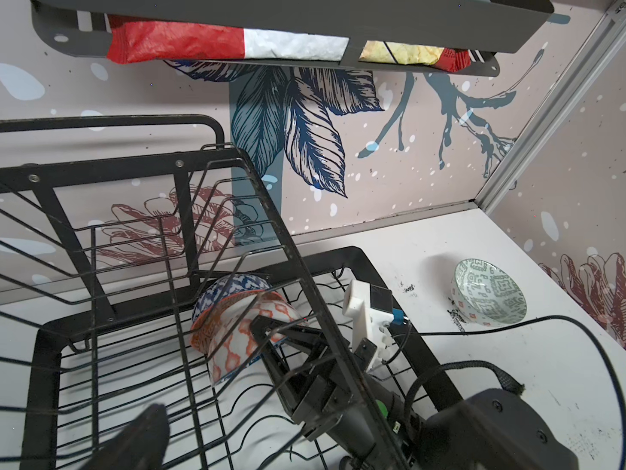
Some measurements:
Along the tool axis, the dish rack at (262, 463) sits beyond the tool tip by 11.8 centimetres.
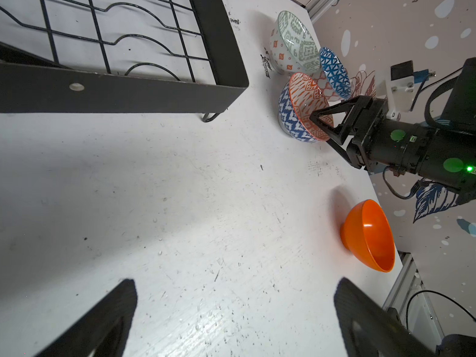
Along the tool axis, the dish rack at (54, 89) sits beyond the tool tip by 8.5 centimetres.
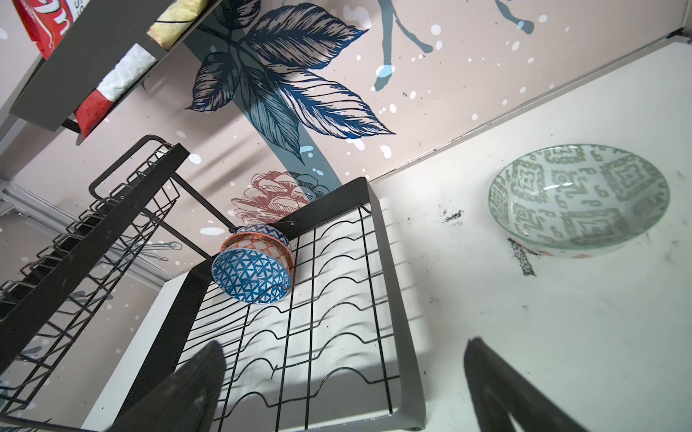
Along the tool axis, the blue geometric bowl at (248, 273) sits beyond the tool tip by 24.0 centimetres.
